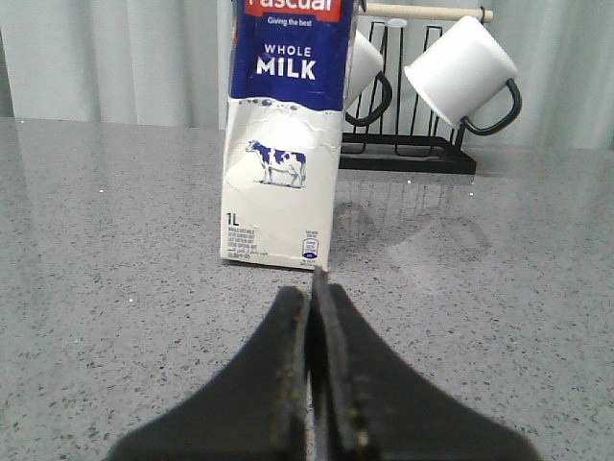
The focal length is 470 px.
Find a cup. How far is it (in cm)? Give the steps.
Location: (465, 67)
Endpoints: (434, 41), (506, 125)
Size in pixels = sqrt((506 - 434)**2 + (125 - 41)**2) = 111 px
True size ~ 11.8 cm
Depth = focal length * true size / size in pixels = 470 * 11.8 / 111 = 50.0 cm
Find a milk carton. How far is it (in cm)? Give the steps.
Location: (282, 148)
Endpoints: (226, 127), (340, 135)
Size in pixels = sqrt((340 - 226)**2 + (135 - 127)**2) = 114 px
True size ~ 7.0 cm
Depth = focal length * true size / size in pixels = 470 * 7.0 / 114 = 28.9 cm
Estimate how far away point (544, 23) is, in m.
0.666
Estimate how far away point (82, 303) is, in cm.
27.6
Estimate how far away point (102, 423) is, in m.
0.198
